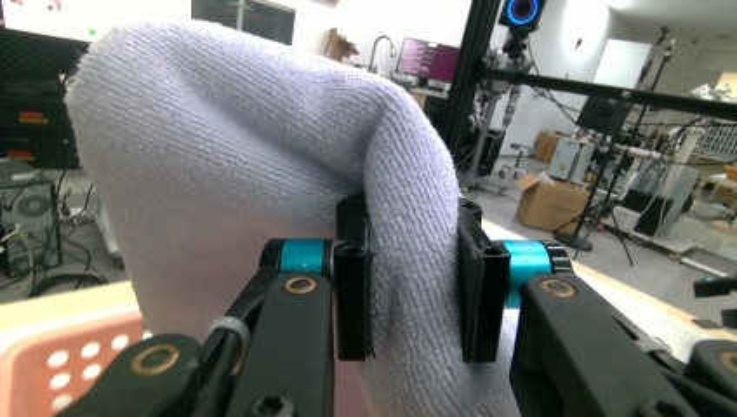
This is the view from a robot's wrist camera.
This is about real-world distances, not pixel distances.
- How much distance lies between the spot at pixel (459, 339) and the spot at pixel (631, 124), point to point?
- approximately 428.2 cm
- Work out how far the spot at pixel (21, 287) is from the camera's viewpoint.
- approximately 125.9 cm
- how far away is the spot at pixel (405, 181) from the camera in this shot
- approximately 8.4 cm
- So how far away from us is the spot at pixel (79, 230) in this picture?
- approximately 164.6 cm
